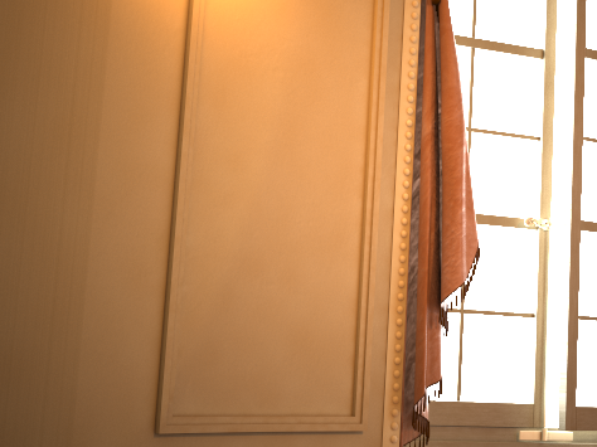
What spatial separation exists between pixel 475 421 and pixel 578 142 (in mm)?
1025

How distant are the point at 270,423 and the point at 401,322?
0.54 meters

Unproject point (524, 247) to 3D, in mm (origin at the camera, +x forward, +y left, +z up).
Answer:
(3874, -793, -85)

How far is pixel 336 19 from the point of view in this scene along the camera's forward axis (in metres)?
3.37

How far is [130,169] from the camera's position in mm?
2888

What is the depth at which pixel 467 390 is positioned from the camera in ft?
12.3

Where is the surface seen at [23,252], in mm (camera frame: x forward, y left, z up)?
(2654, 631, -66)

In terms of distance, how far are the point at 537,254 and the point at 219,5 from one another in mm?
1487

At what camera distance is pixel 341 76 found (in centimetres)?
336

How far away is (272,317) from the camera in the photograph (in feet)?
10.4

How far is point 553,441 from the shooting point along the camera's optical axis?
12.6ft

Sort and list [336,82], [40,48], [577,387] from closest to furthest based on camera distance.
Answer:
[40,48] → [336,82] → [577,387]

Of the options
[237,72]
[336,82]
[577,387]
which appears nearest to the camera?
[237,72]

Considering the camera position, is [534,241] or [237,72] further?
[534,241]

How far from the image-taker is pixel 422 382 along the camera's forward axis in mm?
3329

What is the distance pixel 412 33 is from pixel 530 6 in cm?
69

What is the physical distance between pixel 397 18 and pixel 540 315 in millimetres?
1162

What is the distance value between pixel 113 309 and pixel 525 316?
5.26 feet

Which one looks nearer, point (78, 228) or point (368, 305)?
point (78, 228)

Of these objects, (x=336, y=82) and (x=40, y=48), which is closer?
(x=40, y=48)

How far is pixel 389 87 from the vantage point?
11.3 ft

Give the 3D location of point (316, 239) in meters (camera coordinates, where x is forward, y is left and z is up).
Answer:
(3.28, -0.05, -0.05)

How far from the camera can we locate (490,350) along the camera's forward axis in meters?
3.80
